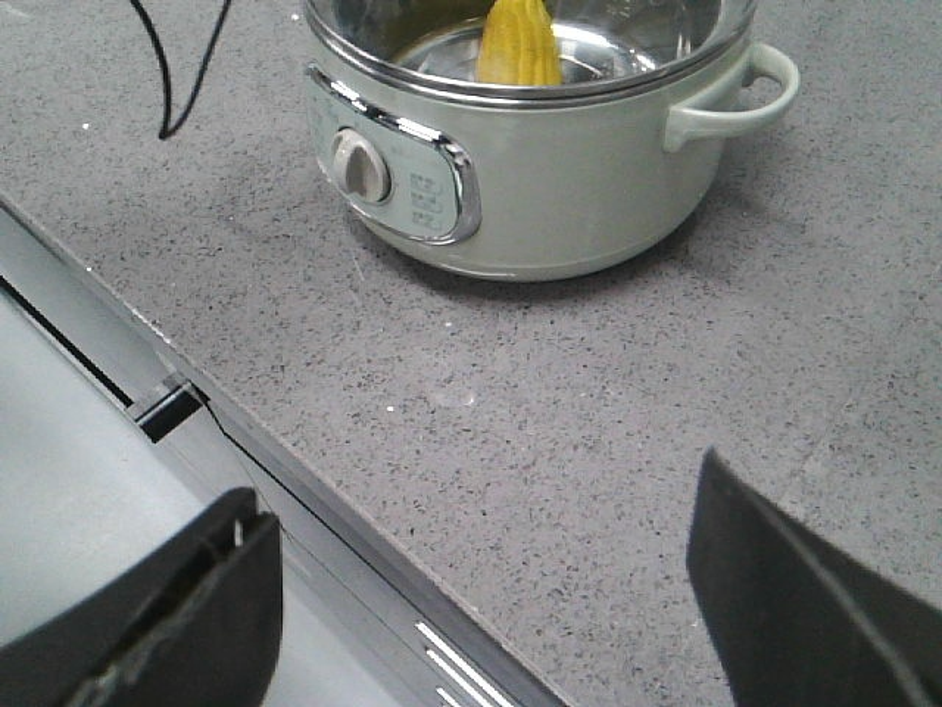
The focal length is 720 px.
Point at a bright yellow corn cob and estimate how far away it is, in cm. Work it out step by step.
Pixel: (518, 55)
Opposite edges: (482, 42), (554, 42)
Size in pixels = 554 − 482 = 72 px
Real size ≈ 4.2 cm
Distance from the camera = focal length × real size ÷ size in pixels = 720 × 4.2 ÷ 72 = 42.0 cm
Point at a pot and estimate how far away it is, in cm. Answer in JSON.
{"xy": [495, 183], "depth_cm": 34.5}
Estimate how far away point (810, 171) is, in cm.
48.4
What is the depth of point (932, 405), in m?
0.38
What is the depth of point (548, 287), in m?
0.43
